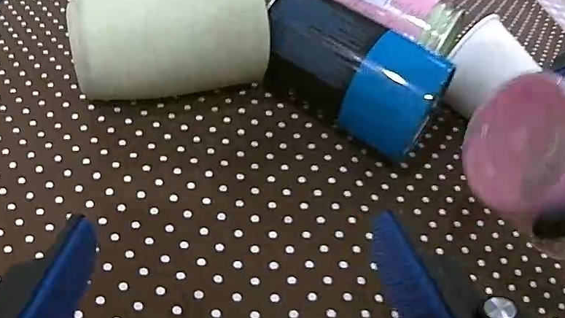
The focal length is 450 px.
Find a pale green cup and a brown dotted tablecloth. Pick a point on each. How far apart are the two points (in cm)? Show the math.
Pale green cup: pixel (171, 41), depth ≈ 23.3 cm
Brown dotted tablecloth: pixel (157, 198), depth ≈ 21.5 cm
Gap across the image ≈ 7.9 cm
Depth gap = 23.3 − 21.5 = 1.8 cm
Total distance = √(gap across the image² + depth gap²) = √(7.9² + 1.8²) = 8.1 cm
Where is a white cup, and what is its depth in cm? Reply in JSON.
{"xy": [492, 66], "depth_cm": 24.5}
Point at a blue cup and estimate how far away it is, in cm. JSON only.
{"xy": [361, 70], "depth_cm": 22.4}
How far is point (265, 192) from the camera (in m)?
0.224
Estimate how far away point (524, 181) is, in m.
0.128
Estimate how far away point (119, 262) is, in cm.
18.5
